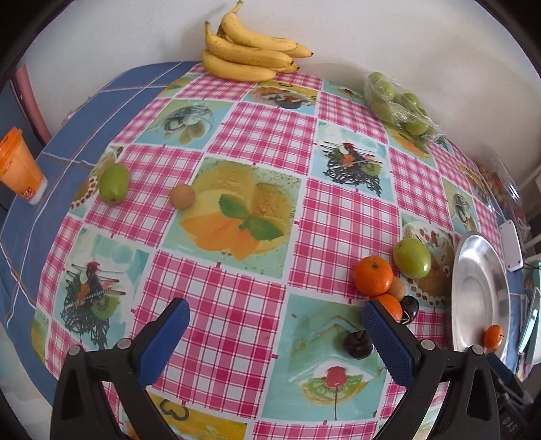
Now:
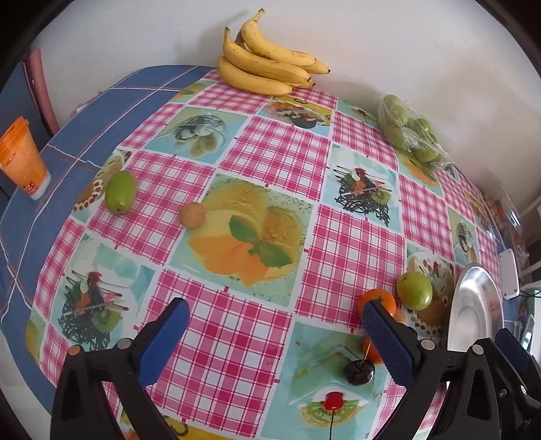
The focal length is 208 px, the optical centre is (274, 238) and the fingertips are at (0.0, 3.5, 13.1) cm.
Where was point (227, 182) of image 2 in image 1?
[216, 164]
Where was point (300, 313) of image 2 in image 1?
[294, 285]
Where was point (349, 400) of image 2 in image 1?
[352, 376]
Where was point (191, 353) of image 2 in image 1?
[187, 331]
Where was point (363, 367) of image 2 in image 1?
[364, 338]
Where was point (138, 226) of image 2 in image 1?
[132, 214]
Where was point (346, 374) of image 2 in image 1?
[347, 347]
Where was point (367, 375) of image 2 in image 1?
[368, 347]
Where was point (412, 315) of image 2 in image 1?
[412, 285]
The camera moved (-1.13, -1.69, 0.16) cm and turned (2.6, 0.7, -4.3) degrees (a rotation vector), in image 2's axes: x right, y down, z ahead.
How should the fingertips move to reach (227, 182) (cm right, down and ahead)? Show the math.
Match in image 1: (216, 164)
Lens distortion: too large to triangulate
Depth by eye ≈ 22.3 cm
Right of the camera ≈ -5.2 cm
Down from the camera ≈ -6.3 cm
Offset = (right, down, depth) - fingertips = (-5.2, -6.3, 22.3) - (0.0, 3.5, 13.1) = (-5.2, -9.8, 9.2) cm
Between the fingers? no
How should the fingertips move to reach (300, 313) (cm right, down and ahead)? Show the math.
Match in image 1: (294, 285)
Lens distortion: too large to triangulate
Depth by eye ≈ 17.8 cm
Right of the camera ≈ 2.4 cm
Down from the camera ≈ 6.8 cm
Offset = (right, down, depth) - fingertips = (2.4, 6.8, 17.8) - (0.0, 3.5, 13.1) = (2.4, 3.3, 4.7) cm
Between the fingers? no
